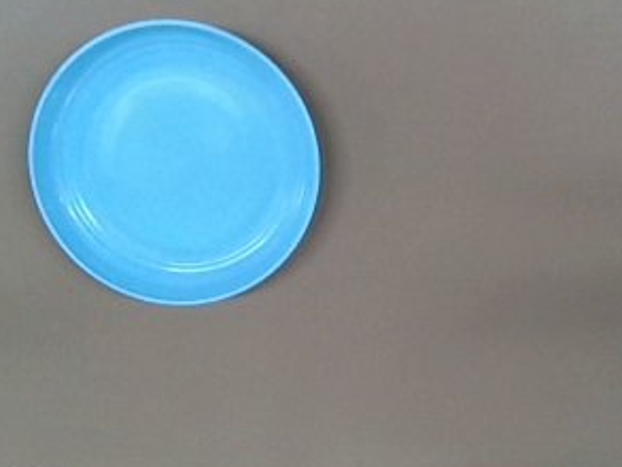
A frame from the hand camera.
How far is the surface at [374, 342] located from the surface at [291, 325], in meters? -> Best guess: 0.064 meters.
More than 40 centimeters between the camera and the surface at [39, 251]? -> yes
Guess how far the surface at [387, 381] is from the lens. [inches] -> About 25.0 inches from the camera.
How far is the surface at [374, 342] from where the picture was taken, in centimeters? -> The camera is 62.6 centimeters from the surface at [374, 342].
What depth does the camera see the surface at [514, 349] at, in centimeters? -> Close to 62.1 centimeters.
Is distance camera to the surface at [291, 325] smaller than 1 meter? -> yes
